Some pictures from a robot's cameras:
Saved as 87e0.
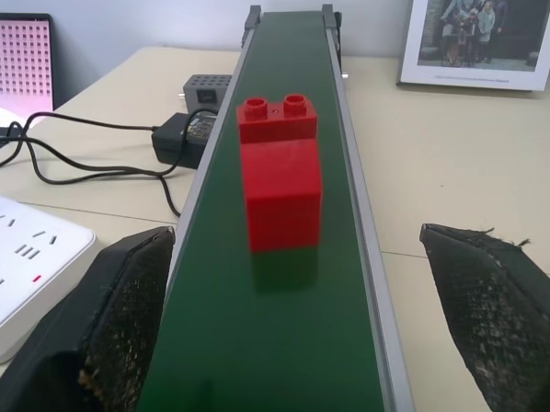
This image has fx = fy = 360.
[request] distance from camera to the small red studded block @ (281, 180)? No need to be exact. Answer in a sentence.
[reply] The small red studded block @ (281, 180) lies at roughly 15cm from the camera.
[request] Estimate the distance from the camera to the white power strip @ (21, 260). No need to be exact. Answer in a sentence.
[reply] Measured from the camera, the white power strip @ (21, 260) is 23cm away.
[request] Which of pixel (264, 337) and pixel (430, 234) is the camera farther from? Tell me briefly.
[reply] For pixel (264, 337) versus pixel (430, 234), the deeper object is pixel (264, 337).
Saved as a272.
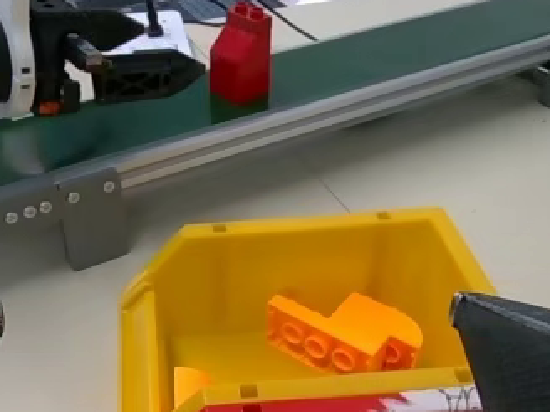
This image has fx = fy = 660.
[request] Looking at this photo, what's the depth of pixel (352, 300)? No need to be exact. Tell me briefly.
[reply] The estimated depth of pixel (352, 300) from the camera is 37cm.
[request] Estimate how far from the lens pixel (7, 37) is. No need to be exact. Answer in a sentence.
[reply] Seen from the camera, pixel (7, 37) lies at a depth of 36cm.
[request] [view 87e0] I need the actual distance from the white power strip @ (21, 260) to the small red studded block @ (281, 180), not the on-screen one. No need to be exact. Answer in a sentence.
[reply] The real-world distance between the white power strip @ (21, 260) and the small red studded block @ (281, 180) is approximately 19cm.
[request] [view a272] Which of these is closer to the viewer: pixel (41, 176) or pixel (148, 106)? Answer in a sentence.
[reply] Weighing pixel (41, 176) against pixel (148, 106) for camera distance, the nearer is pixel (41, 176).
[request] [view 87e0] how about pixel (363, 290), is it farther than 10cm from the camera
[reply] Yes.
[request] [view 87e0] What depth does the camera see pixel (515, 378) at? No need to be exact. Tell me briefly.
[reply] The camera is separated from pixel (515, 378) by 7cm.
